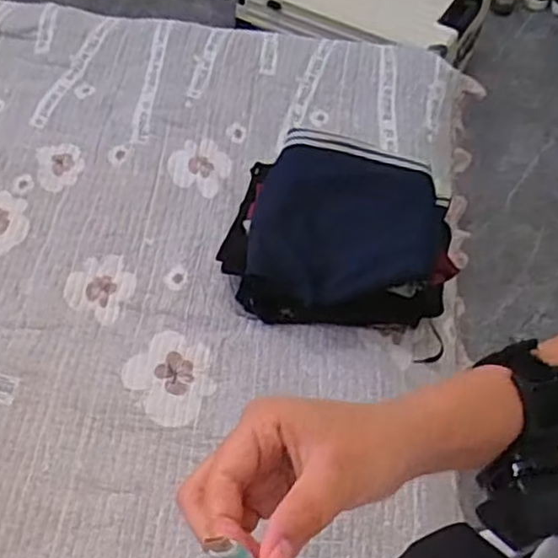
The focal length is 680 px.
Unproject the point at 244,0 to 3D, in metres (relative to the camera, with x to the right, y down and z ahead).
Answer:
(-0.100, -0.757, 2.011)

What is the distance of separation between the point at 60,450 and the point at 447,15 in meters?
1.655

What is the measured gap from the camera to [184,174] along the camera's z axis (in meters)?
1.288

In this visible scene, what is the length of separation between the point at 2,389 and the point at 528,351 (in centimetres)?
87.1

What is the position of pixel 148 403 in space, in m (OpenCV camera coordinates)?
(-0.198, 0.190, 1.006)

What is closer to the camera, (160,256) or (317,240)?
(317,240)

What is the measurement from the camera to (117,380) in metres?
1.023

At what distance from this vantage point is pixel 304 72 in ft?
4.925

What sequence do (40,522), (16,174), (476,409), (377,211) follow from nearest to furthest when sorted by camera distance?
(476,409), (40,522), (377,211), (16,174)

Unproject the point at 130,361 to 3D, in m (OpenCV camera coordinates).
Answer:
(-0.232, 0.130, 1.043)

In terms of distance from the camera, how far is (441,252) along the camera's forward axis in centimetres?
109.8

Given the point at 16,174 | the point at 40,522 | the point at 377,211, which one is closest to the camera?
the point at 40,522

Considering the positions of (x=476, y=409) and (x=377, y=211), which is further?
(x=377, y=211)

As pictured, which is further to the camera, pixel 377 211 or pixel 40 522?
pixel 377 211

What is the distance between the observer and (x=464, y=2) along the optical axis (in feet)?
6.804

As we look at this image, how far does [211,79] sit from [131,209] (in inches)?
14.24

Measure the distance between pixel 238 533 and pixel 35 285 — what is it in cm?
97.0

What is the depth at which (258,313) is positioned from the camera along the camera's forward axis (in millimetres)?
1099

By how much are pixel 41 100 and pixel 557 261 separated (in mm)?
1286

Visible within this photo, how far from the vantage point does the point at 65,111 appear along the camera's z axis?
137.9 centimetres

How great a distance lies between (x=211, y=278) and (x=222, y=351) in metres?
0.149

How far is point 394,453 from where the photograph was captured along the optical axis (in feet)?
0.915

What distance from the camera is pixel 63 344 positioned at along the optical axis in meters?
1.070
